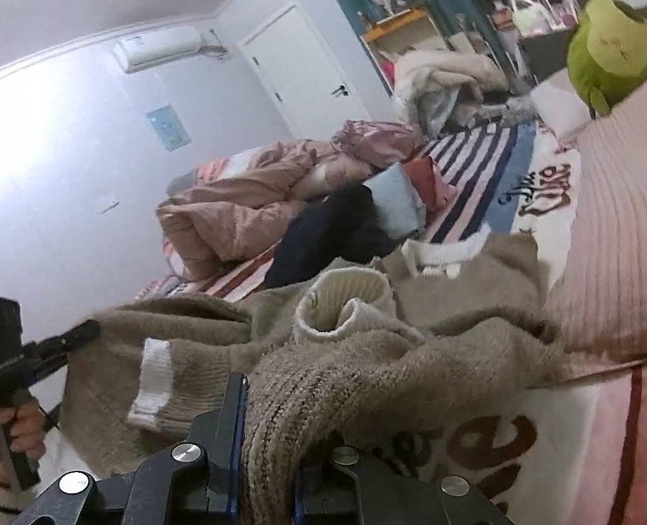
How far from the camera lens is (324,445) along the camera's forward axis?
0.271 ft

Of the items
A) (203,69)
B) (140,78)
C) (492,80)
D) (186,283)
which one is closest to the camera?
(186,283)

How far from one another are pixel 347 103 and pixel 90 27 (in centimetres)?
252.8

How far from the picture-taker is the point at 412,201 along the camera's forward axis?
704mm

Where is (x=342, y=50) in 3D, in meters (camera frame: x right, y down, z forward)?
(0.263, -2.033, 3.072)

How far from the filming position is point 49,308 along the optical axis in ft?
6.343

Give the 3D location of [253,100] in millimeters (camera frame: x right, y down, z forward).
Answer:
(-689, -1766, 3592)

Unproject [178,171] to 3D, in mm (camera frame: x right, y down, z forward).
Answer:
(-1205, -793, 2843)

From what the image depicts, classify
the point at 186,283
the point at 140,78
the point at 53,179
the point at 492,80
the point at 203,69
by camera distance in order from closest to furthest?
the point at 186,283 → the point at 492,80 → the point at 53,179 → the point at 140,78 → the point at 203,69

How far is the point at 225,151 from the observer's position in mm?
3235

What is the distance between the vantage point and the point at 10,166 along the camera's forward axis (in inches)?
70.85

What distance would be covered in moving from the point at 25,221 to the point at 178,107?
1.708 meters

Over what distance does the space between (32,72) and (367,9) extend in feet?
9.296

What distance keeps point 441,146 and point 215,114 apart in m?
2.603

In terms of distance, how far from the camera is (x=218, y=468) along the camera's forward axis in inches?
2.75

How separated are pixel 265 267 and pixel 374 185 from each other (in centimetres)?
36.3

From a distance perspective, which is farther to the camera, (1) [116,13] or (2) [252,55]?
(2) [252,55]

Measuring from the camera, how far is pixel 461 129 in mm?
1875

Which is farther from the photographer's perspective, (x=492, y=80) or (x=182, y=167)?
(x=182, y=167)

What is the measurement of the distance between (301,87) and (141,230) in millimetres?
2218

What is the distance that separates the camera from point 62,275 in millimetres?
2037

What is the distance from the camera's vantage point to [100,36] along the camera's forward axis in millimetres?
2359

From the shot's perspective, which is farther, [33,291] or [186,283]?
[33,291]
